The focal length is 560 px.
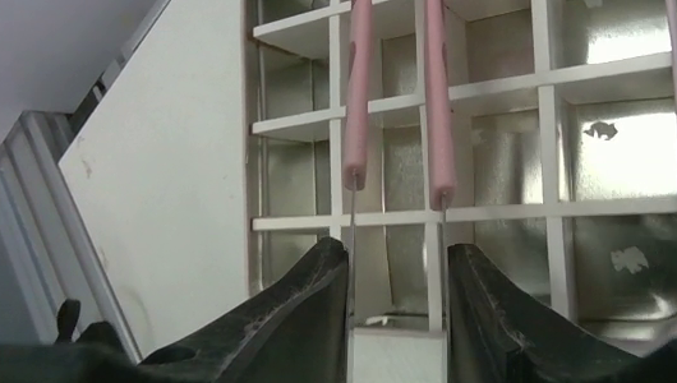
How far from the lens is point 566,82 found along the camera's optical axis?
180mm

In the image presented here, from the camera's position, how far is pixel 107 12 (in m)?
0.442

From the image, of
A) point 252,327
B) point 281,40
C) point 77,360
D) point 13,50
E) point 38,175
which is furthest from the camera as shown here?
point 38,175

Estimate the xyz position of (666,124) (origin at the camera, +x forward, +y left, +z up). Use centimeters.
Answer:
(20.2, -12.8, 2.6)

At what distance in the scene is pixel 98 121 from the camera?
0.435m

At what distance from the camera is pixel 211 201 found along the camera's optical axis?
1.180ft

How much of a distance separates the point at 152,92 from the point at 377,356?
242 millimetres

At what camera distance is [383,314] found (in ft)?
0.848

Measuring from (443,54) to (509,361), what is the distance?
94 millimetres

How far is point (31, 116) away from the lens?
1.597ft

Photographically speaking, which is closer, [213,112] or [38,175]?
[213,112]

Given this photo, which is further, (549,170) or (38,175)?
(38,175)

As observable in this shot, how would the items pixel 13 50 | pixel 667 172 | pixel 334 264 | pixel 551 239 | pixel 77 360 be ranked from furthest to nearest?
pixel 13 50 → pixel 667 172 → pixel 551 239 → pixel 334 264 → pixel 77 360

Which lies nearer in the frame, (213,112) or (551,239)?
(551,239)

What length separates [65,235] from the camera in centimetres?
45.1

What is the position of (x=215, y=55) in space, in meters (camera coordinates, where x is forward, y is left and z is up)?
(0.364, 0.077, 0.087)

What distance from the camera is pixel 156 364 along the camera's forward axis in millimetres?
70

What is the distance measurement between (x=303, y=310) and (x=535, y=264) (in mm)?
162

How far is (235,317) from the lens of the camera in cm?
9.4

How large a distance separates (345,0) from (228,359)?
205 millimetres

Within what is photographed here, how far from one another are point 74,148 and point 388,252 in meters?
0.295

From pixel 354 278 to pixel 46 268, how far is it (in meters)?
0.327

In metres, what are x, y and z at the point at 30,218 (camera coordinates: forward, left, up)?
(0.480, 0.247, -0.022)
